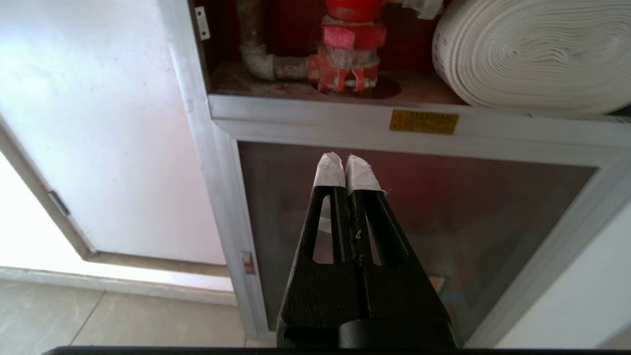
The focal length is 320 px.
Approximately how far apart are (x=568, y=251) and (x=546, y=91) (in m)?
0.334

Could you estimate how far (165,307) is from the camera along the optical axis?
1229 millimetres

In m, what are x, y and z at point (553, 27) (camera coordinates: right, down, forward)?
(0.303, -0.193, 0.400)

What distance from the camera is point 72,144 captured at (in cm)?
84.5

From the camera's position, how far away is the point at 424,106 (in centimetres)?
45.5

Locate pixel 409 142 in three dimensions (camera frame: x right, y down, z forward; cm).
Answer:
(14.2, -5.6, 48.3)

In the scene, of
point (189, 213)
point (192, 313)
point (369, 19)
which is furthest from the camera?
point (192, 313)

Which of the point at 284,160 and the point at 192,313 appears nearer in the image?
the point at 284,160

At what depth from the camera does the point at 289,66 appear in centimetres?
50.6

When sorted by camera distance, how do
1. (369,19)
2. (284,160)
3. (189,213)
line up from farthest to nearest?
(189,213) > (284,160) > (369,19)

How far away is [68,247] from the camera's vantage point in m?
1.115

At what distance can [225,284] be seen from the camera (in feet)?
3.794

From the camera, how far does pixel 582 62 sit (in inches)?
16.44

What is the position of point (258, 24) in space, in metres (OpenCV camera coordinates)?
(-0.085, -0.232, 0.477)

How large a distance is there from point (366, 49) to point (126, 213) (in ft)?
2.991

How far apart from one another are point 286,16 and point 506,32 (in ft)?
1.102

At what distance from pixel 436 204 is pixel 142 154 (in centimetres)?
73.6

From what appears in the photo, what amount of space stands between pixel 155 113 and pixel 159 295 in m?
0.820

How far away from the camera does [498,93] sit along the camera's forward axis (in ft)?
1.494

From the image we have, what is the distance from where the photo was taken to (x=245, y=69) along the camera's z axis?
0.584m

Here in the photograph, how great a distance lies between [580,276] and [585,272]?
0.56 inches

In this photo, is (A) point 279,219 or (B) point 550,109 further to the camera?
(A) point 279,219

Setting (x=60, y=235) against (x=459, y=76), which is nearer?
(x=459, y=76)
